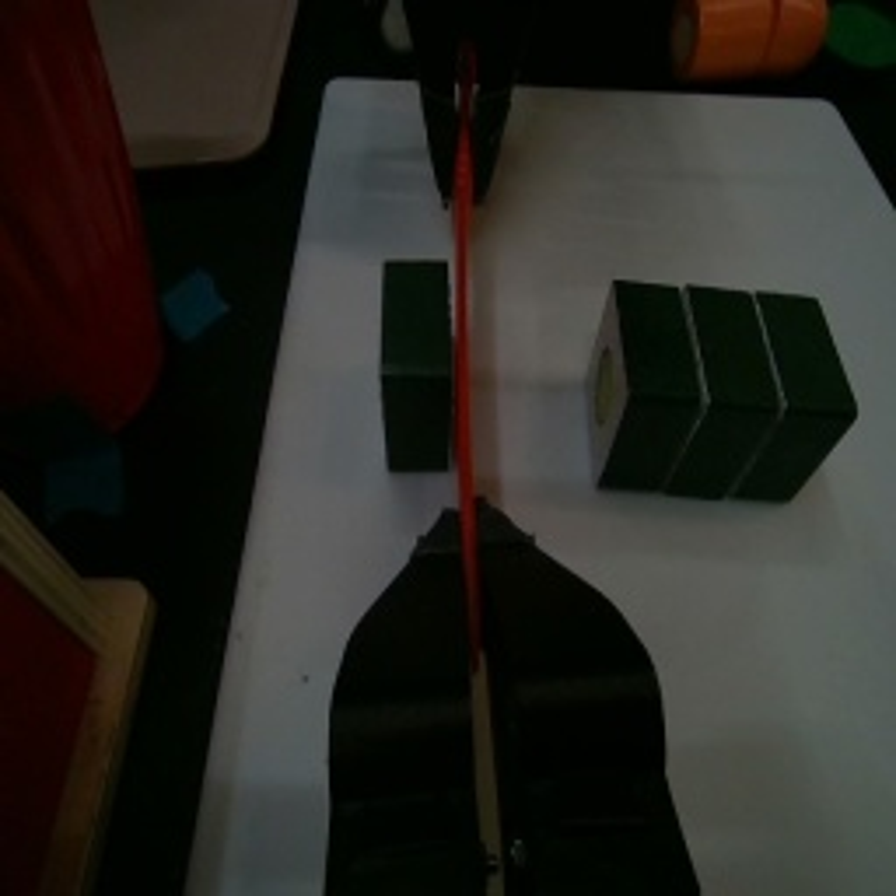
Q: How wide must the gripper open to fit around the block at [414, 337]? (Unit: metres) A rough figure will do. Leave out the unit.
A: 0.02
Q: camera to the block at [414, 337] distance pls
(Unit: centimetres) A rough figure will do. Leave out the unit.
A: 16
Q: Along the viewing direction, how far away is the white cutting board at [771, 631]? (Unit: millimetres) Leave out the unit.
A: 167
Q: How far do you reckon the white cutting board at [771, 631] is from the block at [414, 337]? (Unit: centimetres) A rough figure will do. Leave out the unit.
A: 13
